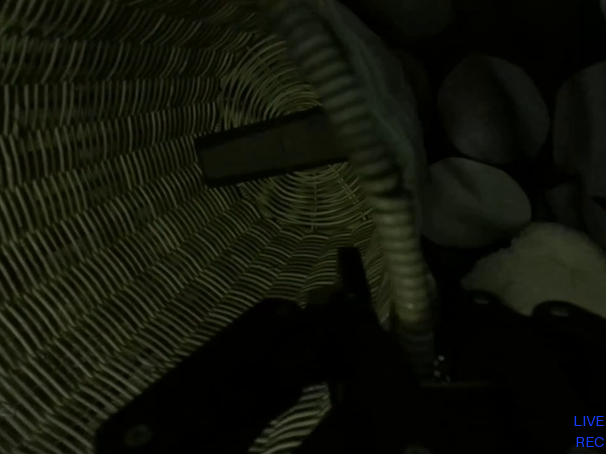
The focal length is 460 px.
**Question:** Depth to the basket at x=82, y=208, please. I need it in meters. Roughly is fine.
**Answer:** 0.32 m

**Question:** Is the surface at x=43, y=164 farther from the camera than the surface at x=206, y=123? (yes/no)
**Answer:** no

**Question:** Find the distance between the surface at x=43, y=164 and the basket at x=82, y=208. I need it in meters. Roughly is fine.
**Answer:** 0.04 m

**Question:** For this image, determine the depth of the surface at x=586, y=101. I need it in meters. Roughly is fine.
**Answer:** 0.28 m

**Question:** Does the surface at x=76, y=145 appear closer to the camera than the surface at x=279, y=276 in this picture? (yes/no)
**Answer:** yes

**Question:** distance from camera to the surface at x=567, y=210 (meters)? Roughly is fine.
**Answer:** 0.31 m

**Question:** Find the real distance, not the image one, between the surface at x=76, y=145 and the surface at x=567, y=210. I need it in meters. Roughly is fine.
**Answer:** 0.33 m

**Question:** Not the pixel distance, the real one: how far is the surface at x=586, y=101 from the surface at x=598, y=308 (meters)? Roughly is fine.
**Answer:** 0.13 m

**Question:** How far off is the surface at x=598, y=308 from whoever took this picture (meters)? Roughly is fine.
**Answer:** 0.28 m

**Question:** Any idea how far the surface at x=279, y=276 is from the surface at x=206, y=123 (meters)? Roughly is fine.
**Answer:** 0.15 m

